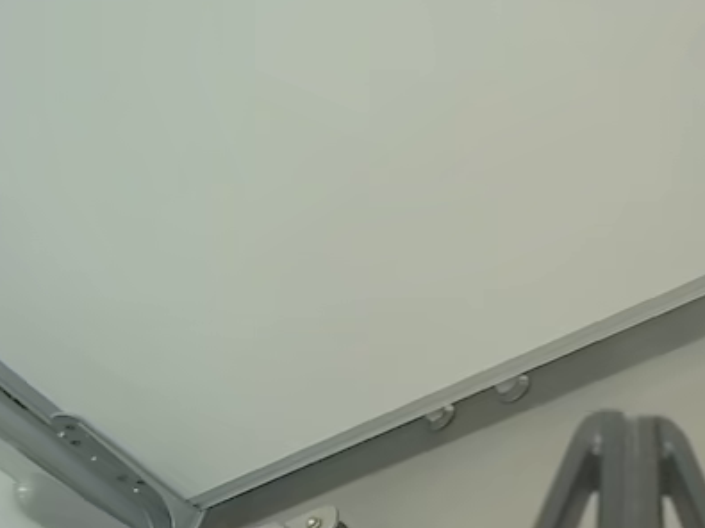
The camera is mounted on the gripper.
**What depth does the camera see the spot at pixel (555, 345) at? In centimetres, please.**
Roughly 85.8 cm from the viewpoint.

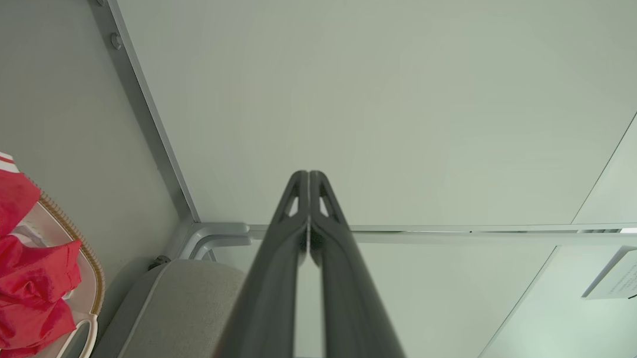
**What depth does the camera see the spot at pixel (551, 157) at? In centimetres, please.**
Roughly 75.8 cm from the viewpoint.

